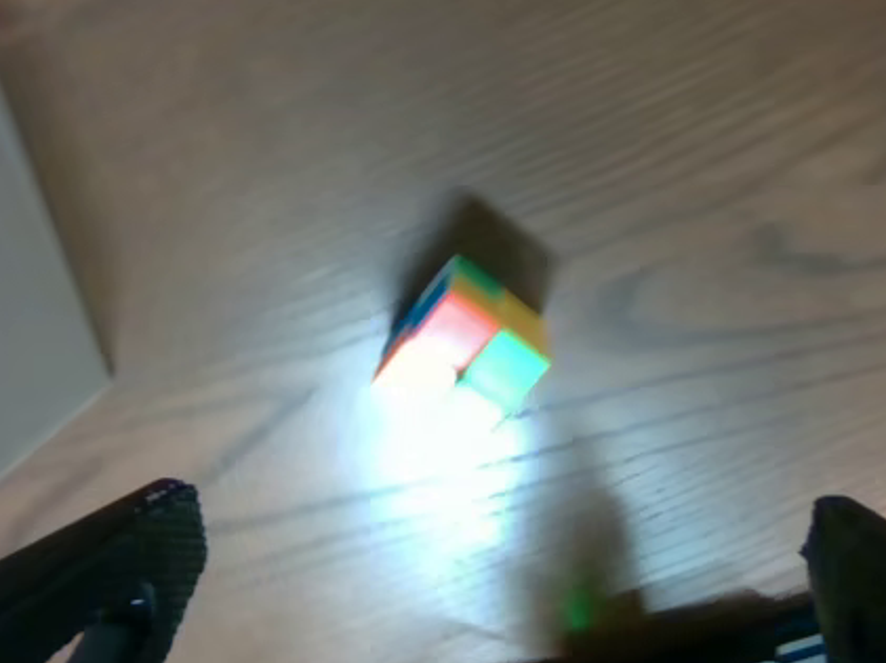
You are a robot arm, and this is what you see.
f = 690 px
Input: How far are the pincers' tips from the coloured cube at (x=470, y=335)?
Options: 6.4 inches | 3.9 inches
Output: 6.4 inches
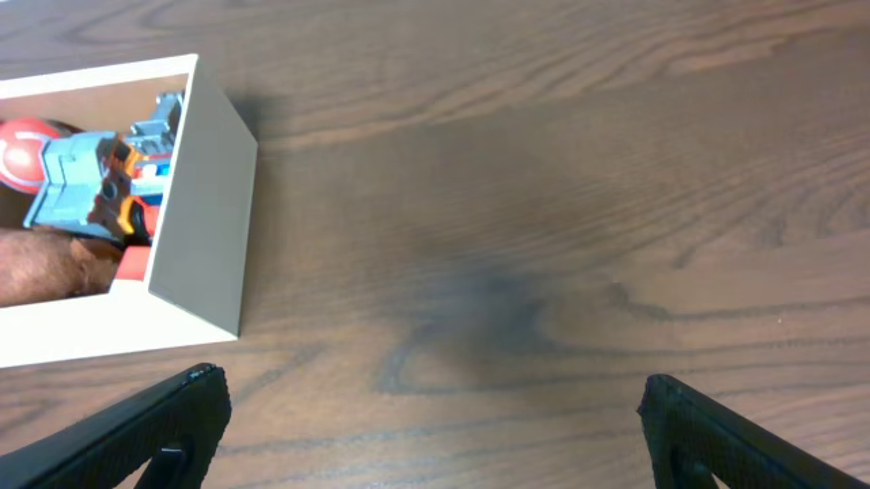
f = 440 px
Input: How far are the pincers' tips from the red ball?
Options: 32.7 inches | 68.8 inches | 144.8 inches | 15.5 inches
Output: 15.5 inches
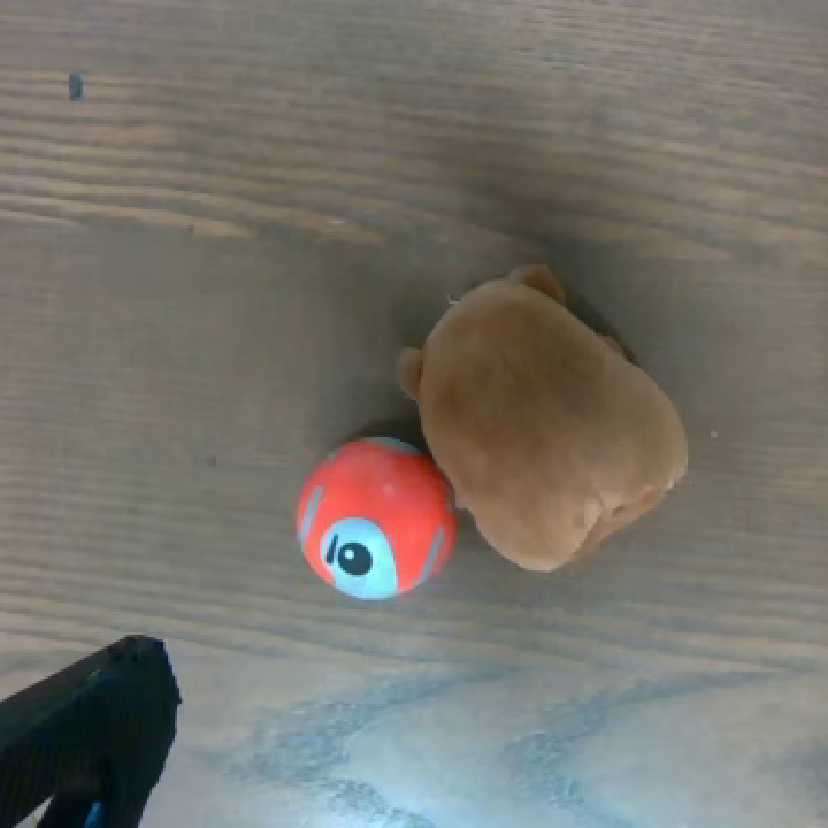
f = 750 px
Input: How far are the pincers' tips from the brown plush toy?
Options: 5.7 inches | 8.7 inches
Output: 5.7 inches
